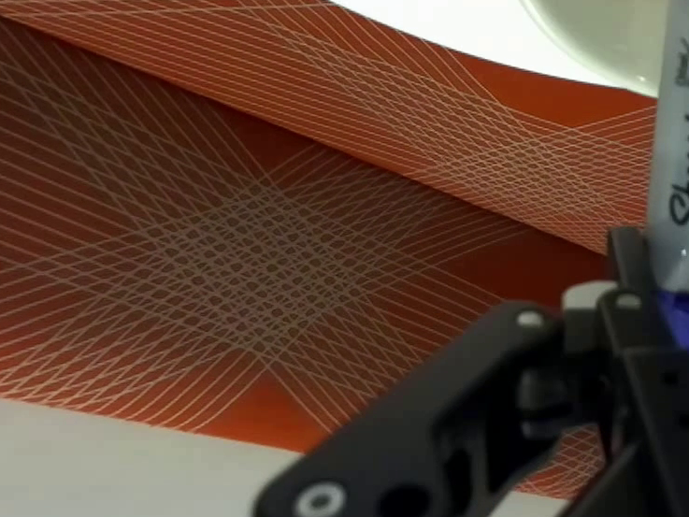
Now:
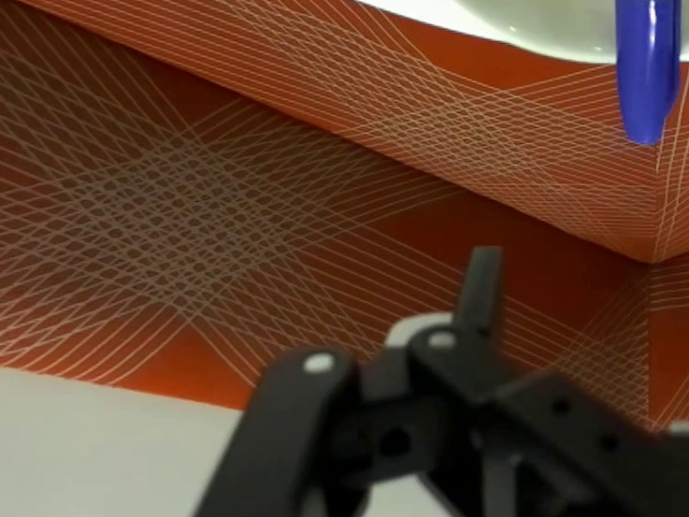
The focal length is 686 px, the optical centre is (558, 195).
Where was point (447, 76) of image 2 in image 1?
[517, 116]
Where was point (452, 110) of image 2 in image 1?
[521, 150]
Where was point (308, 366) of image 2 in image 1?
on the gripper
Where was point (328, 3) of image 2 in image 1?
[401, 49]
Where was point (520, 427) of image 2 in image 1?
on the gripper
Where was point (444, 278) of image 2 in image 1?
hidden
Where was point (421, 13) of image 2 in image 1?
[518, 62]
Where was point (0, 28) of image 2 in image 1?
[93, 85]
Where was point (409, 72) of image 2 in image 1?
[479, 113]
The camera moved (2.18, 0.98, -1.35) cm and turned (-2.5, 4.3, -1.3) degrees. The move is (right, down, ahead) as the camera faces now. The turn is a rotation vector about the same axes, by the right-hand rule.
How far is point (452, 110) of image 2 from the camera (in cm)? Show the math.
Same point in image 1: (521, 150)
Lens distortion: small
Corrected for the turn = (521, 150) rotated by (2.5, -4.3, 1.3) degrees = (470, 118)
Parallax in x = 470 − 452 = 18 px
Pixels from centre = 470 − 558 = -88 px
Depth = (focal length × move right − pixels from centre × move ahead) ÷ parallax = (686 × 2.18 − (-88) × (-1.35)) ÷ 18 = (1495.48 − 118.8) ÷ 18 = 1376.68 ÷ 18 = 76.5 cm
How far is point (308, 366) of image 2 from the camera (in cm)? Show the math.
Same point in image 1: it moves with the camera, so can't triangulate
Depth ≈ 10.5 cm
